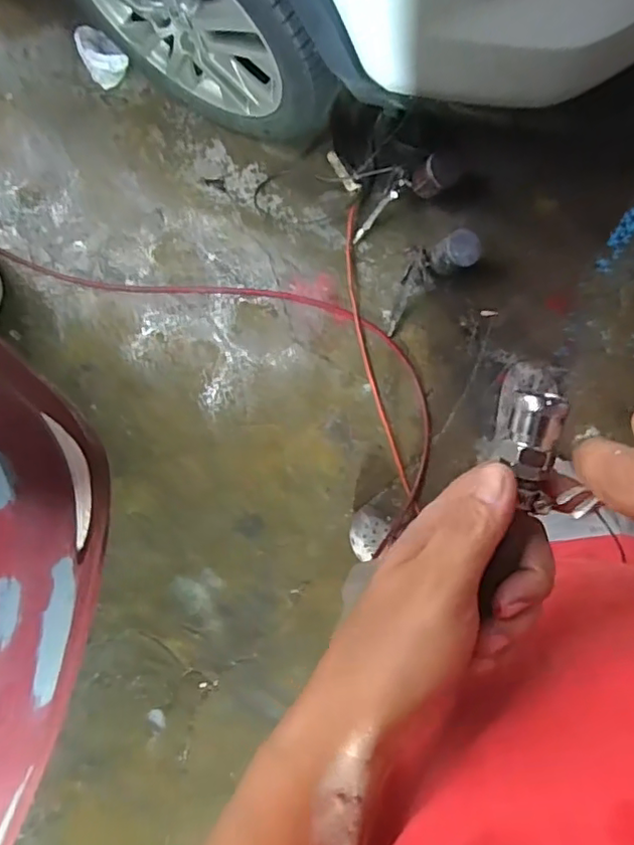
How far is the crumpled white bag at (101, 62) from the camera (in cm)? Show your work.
Edges: (74, 31), (122, 81)
True size ≈ 18.0 cm
Size in pixels = √((122 - 74)² + (81 - 31)²) = 69 px
Focal length ≈ 590 px
Depth = focal length × true size / size in pixels = 590 × 18.0 / 69 = 153.9 cm
